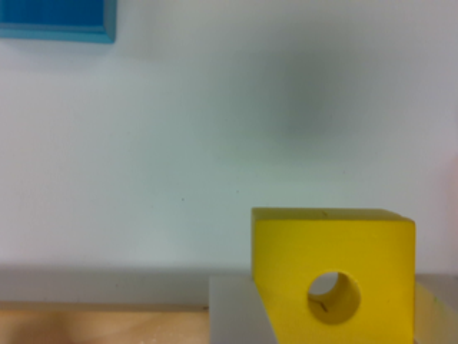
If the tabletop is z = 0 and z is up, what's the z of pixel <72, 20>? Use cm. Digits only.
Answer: 2.7
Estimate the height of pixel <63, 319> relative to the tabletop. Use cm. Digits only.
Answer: 1.8
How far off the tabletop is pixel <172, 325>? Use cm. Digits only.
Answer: 1.8
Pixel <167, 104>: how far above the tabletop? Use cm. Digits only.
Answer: 0.0
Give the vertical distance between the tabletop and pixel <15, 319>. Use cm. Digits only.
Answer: 1.9
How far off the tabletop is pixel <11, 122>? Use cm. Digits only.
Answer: 0.0
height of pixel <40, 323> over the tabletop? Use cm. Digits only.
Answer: 1.8
